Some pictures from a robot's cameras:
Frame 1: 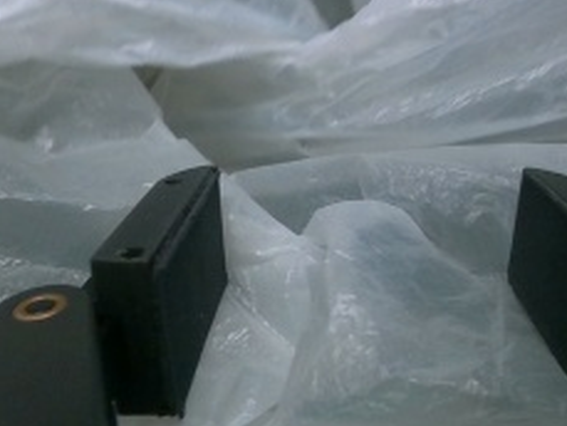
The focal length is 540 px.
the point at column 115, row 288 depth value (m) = 0.078
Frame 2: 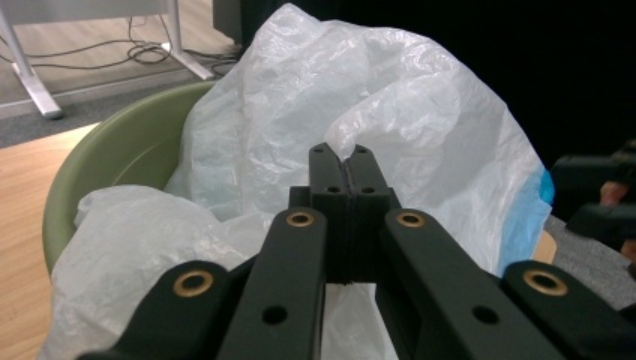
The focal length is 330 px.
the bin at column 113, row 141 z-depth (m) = 0.184
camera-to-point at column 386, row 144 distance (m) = 0.144
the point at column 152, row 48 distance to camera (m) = 1.957
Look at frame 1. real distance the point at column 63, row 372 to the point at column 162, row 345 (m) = 0.019
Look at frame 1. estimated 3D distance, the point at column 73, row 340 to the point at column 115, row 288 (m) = 0.012
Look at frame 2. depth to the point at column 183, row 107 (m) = 0.227
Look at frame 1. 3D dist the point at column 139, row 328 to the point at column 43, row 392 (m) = 0.020
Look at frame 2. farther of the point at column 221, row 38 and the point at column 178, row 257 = point at column 221, row 38
